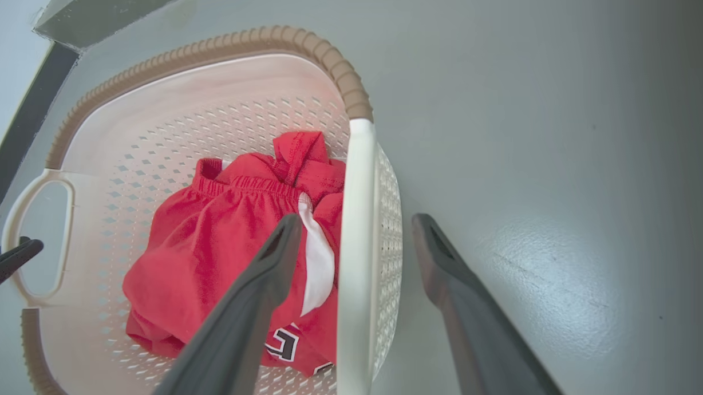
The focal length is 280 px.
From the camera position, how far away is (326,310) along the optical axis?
0.630 feet

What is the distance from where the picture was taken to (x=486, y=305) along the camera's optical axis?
67 mm

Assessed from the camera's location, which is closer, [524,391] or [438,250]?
[524,391]

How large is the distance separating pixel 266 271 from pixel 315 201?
0.131 meters

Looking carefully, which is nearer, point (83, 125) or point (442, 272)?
point (442, 272)

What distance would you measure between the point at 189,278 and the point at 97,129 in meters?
0.122

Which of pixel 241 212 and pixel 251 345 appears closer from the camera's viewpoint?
pixel 251 345

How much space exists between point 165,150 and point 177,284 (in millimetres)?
109

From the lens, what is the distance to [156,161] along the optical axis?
0.223m

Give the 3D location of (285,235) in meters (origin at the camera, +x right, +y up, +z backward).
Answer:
(-0.022, -0.013, -0.096)

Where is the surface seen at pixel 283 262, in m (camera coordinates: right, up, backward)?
(-0.021, -0.020, -0.088)

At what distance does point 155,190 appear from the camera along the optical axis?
0.768 ft

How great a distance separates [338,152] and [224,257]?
111 mm

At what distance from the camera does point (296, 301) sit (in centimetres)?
18.3

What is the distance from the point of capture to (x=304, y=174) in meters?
0.208

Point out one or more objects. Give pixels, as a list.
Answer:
- dark baseboard strip (15, 138)

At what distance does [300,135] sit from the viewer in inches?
7.92

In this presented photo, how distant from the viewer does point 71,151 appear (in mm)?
182
